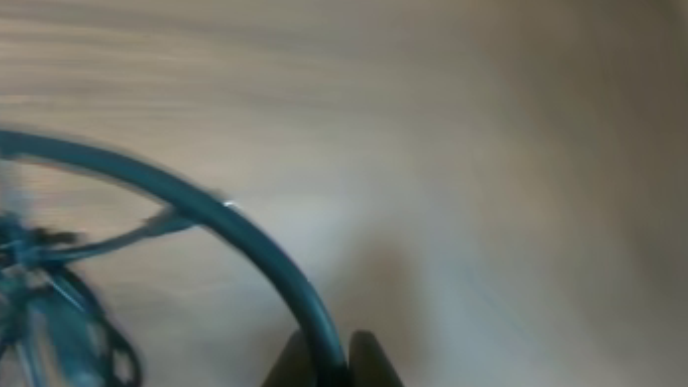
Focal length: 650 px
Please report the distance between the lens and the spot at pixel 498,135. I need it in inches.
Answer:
21.8 inches
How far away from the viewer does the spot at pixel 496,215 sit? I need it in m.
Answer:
0.533 meters
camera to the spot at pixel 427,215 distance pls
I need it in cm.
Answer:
48.3 centimeters
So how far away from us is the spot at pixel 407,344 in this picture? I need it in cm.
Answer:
44.9 centimeters
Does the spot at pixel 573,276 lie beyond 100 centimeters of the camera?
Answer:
No
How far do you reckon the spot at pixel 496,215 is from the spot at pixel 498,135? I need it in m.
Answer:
0.071 meters
